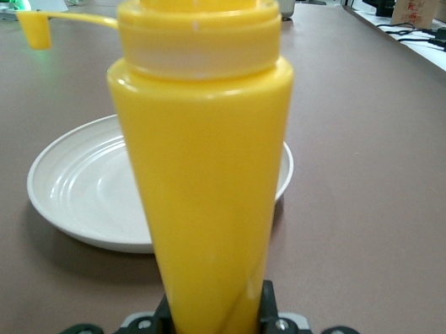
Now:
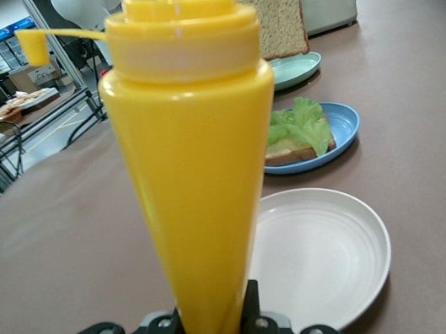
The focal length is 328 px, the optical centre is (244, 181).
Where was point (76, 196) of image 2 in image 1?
out of view
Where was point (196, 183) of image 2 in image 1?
moved
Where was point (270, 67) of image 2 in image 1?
moved
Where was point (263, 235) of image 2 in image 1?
hidden
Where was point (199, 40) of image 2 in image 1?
moved
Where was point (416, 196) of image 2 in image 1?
[324, 144]
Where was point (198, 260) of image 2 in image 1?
moved
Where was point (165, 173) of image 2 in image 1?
moved
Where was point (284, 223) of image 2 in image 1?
hidden
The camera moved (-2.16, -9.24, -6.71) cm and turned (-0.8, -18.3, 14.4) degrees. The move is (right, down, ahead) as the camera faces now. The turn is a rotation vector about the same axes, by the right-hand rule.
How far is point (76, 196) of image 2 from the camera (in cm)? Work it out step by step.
Same point in image 1: out of view, so can't triangulate
Estimated depth ≈ 68.1 cm
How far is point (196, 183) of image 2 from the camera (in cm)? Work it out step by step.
Same point in image 1: it moved, so can't triangulate
Estimated depth ≈ 7.4 cm
